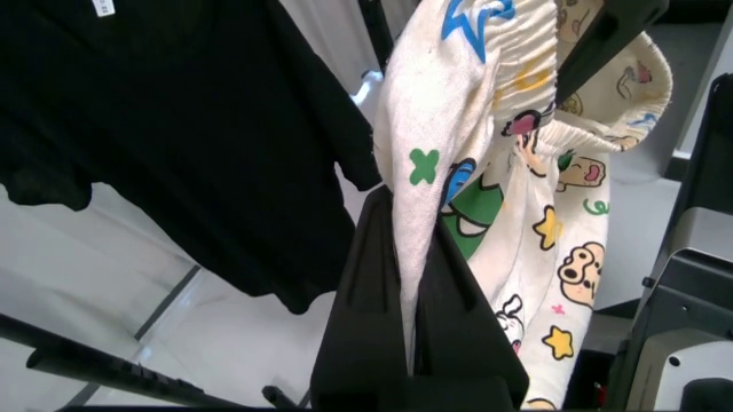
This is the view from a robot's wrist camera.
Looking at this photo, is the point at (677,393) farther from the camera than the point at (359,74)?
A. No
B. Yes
A
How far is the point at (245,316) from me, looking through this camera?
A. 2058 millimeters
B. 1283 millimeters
B
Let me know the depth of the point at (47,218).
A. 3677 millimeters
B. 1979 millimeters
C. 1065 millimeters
C
